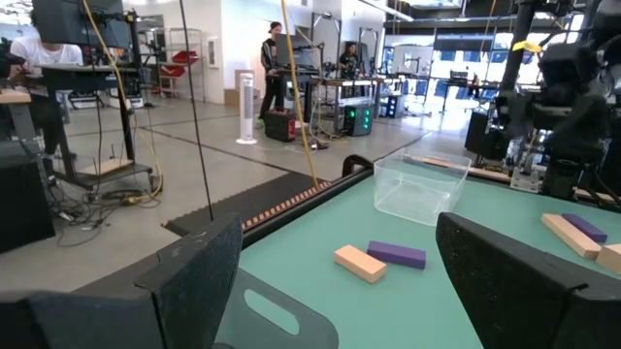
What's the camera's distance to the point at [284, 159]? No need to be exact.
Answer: 375 cm
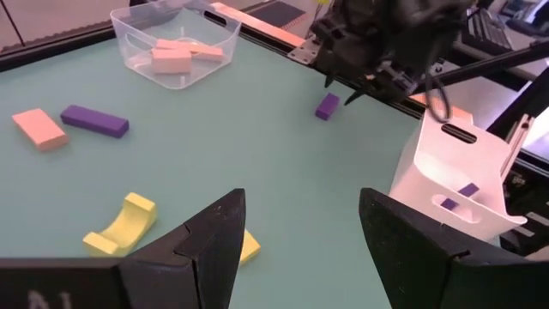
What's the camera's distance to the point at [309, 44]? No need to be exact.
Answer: 67 cm
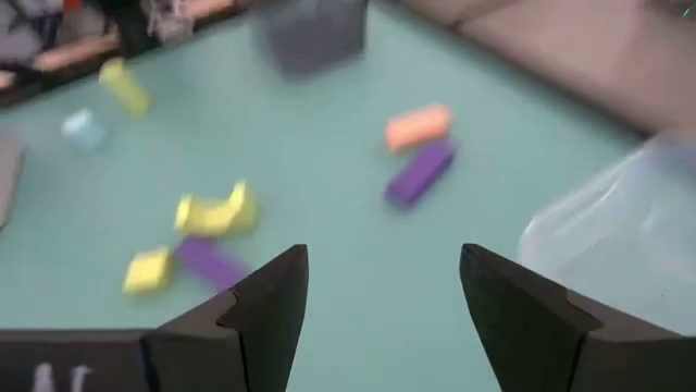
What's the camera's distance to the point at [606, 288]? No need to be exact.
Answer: 24 cm
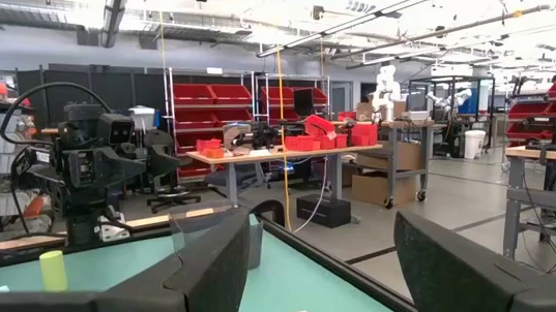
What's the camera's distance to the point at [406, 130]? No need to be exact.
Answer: 363 cm
